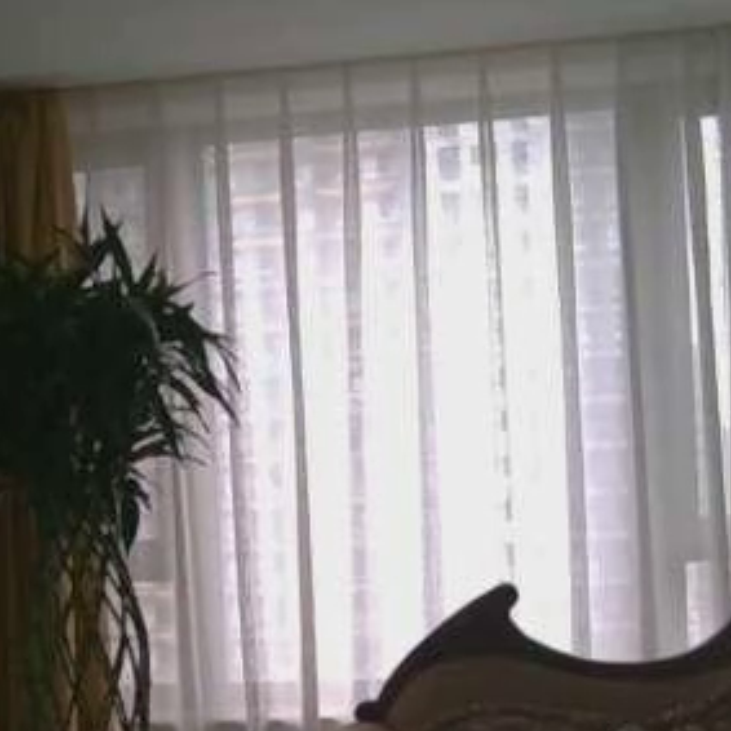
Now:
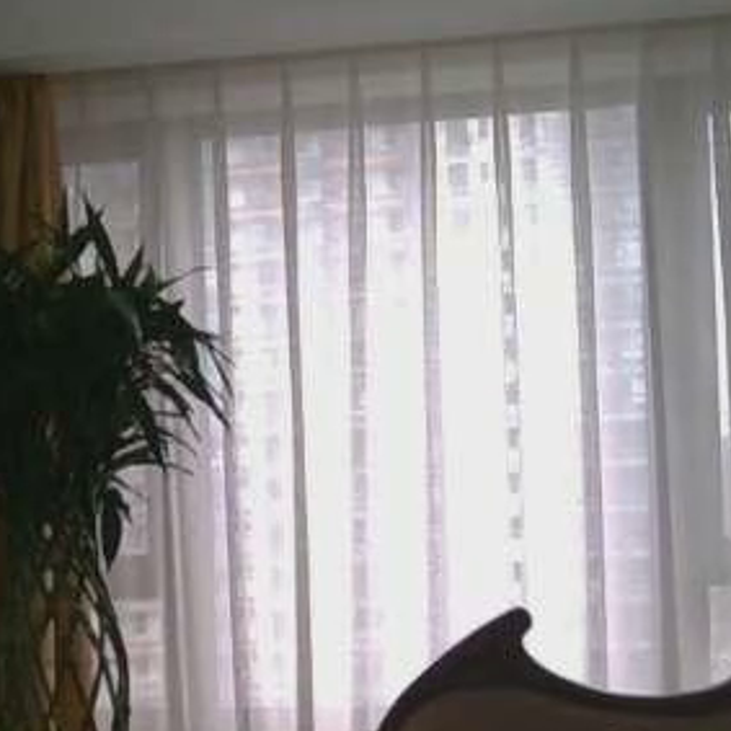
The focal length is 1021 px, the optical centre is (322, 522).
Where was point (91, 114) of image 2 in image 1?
[100, 123]
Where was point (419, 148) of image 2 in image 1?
[410, 150]
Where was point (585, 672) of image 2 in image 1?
[569, 642]
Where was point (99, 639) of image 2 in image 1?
[121, 617]
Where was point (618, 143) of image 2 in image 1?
[597, 143]
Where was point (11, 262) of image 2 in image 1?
[34, 270]
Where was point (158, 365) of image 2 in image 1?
[172, 364]
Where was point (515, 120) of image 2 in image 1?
[499, 123]
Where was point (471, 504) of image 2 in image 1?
[462, 488]
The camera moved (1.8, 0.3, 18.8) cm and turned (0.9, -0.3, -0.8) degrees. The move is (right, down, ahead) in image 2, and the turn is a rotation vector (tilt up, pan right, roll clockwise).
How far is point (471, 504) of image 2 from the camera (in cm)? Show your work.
Same point in image 1: (462, 488)
Lens distortion: small
Without the rotation = (462, 488) rotated by (-0.9, 0.3, 0.8) degrees = (468, 506)
Shift in x = 468 - 471 = -3 px, too small to triangulate
Estimated depth ≈ 270.5 cm
